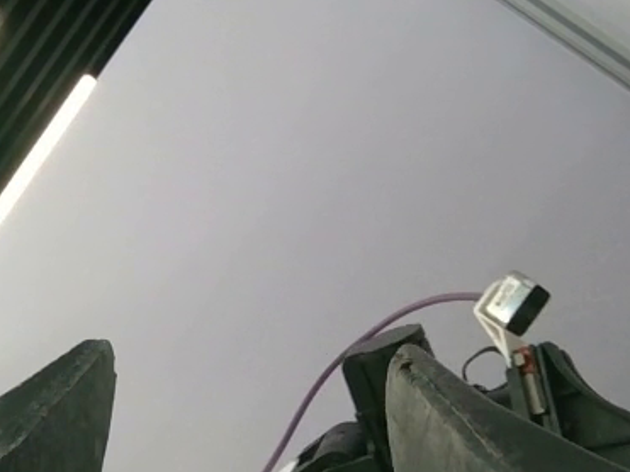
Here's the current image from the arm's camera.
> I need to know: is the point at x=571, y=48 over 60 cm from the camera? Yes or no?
Yes.
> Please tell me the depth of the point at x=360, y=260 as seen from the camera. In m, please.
Roughly 0.953 m from the viewpoint.
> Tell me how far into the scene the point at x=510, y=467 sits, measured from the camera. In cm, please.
8.3 cm.
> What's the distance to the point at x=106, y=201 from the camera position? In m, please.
0.980 m from the camera.
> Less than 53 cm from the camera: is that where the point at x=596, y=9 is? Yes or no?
No.
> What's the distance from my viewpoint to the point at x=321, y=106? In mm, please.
960 mm or so.
